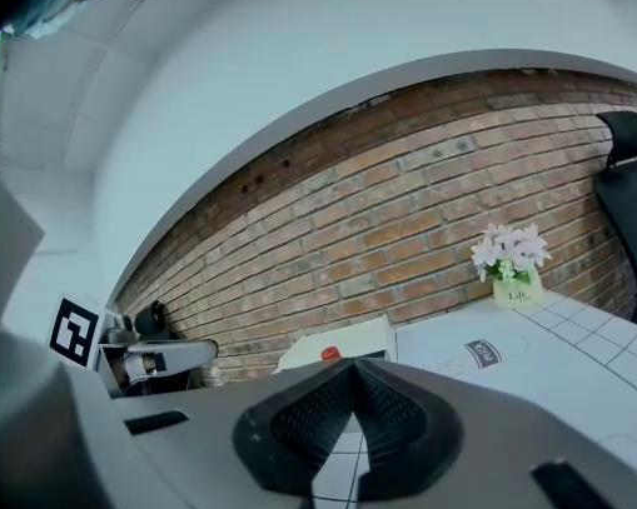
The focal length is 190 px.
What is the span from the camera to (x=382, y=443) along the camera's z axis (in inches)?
2.51

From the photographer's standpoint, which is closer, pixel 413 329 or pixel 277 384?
pixel 277 384

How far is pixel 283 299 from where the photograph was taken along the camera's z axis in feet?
2.172

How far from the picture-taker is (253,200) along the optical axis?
2.284 ft

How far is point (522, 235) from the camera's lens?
25.5cm

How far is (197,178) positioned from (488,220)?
37.13 inches

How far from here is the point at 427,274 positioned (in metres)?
0.473

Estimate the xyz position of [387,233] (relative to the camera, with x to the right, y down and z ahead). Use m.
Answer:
(0.195, -0.063, 0.515)

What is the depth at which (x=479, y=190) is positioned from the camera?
405 millimetres

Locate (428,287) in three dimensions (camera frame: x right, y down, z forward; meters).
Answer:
(0.310, 0.090, 0.472)

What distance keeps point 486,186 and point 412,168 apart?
22.2cm

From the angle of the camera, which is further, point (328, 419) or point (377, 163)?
point (377, 163)

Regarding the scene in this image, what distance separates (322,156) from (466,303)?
24.87 inches

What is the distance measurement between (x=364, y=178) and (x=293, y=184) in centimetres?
23.9

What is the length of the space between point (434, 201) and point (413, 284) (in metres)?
0.244

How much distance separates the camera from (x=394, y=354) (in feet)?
1.171

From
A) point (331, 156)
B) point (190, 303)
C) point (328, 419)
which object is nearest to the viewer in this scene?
point (328, 419)

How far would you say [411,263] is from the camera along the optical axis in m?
0.490

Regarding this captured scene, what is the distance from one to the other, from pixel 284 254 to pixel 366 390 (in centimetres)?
58.9

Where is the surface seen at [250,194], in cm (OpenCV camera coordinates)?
(-25.7, -22.6, 70.0)

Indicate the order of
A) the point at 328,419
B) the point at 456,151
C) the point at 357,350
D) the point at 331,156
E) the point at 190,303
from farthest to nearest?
1. the point at 190,303
2. the point at 331,156
3. the point at 456,151
4. the point at 357,350
5. the point at 328,419

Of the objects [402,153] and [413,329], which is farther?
[402,153]

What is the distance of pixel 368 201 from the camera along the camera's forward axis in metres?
0.533
